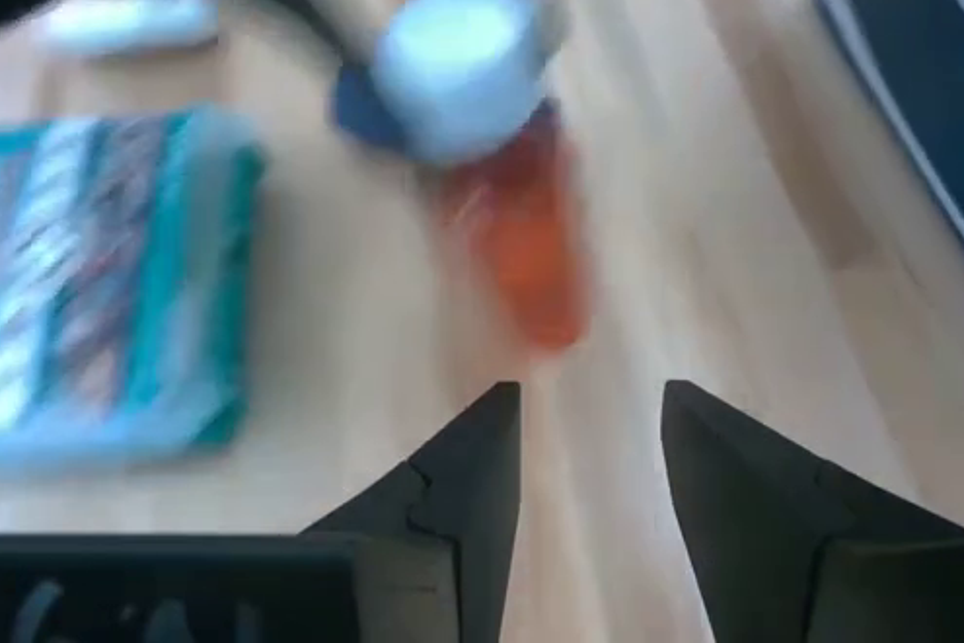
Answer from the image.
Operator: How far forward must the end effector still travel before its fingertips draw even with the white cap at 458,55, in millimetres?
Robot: 32 millimetres
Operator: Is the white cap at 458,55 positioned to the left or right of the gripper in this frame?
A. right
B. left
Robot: B
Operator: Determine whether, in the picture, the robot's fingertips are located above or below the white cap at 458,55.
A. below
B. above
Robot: A
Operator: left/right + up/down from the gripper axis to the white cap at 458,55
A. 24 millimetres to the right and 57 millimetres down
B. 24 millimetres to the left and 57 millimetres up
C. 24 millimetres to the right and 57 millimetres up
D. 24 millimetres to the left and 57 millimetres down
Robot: B
